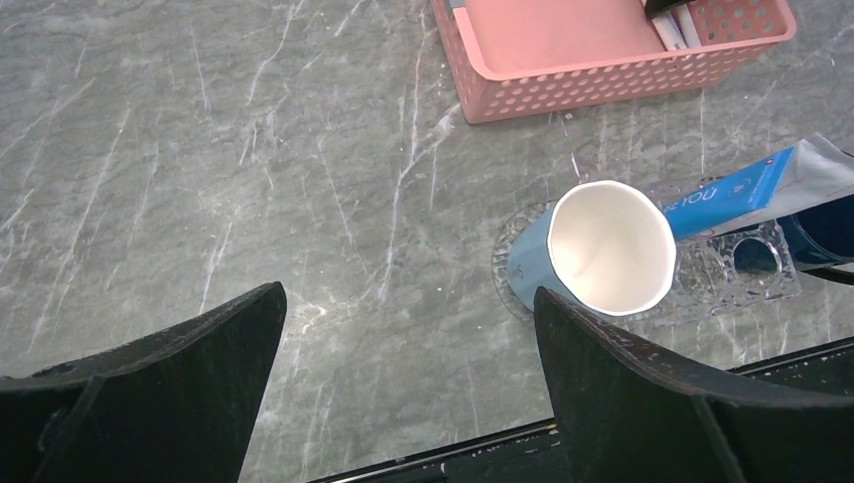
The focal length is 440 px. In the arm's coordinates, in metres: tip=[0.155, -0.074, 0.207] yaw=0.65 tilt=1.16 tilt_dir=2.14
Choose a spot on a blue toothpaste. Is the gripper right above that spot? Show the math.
Blue toothpaste: pixel (739, 193)
Going straight down, the gripper lands at: (375, 333)
Offset right in the image: about 0.197 m
Offset up in the image: about 0.073 m
Image right, in the arm's axes = (cos(yaw), sin(yaw)) = (cos(0.65), sin(0.65)) = (0.796, 0.605)
Image up, in the arm's axes = (-sin(yaw), cos(yaw)) = (-0.605, 0.796)
Move = offset right * image right + offset up * image up = 0.197 * (0.796, 0.605) + 0.073 * (-0.605, 0.796) = (0.113, 0.177) m
New position = tip + move = (0.155, -0.074) + (0.113, 0.177) = (0.268, 0.103) m
Length of the move = sqrt(0.113^2 + 0.177^2) = 0.210 m
Lined up (within 0.02 m)? 0.210 >= 0.02, so no
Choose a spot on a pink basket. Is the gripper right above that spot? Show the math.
Pink basket: pixel (547, 55)
Going straight down, the gripper lands at: (375, 333)
Offset right in the image: about 0.156 m
Offset up in the image: about 0.267 m
Image right, in the arm's axes = (cos(yaw), sin(yaw)) = (cos(0.65), sin(0.65)) = (0.796, 0.605)
Image up, in the arm's axes = (-sin(yaw), cos(yaw)) = (-0.605, 0.796)
Move = offset right * image right + offset up * image up = 0.156 * (0.796, 0.605) + 0.267 * (-0.605, 0.796) = (-0.037, 0.307) m
New position = tip + move = (0.155, -0.074) + (-0.037, 0.307) = (0.118, 0.233) m
Length of the move = sqrt((-0.037)^2 + 0.307^2) = 0.309 m
Lined up (within 0.02 m)? 0.309 >= 0.02, so no
